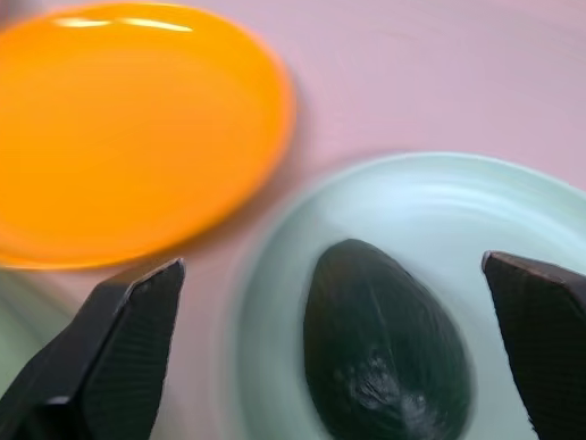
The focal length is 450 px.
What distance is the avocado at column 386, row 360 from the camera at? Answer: Around 0.130m
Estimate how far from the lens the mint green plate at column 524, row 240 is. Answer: Around 0.204m
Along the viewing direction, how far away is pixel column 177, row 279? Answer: Around 0.096m
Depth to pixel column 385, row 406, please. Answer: Around 0.125m
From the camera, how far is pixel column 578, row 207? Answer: Around 0.204m
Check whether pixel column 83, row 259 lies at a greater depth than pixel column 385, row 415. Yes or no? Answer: Yes
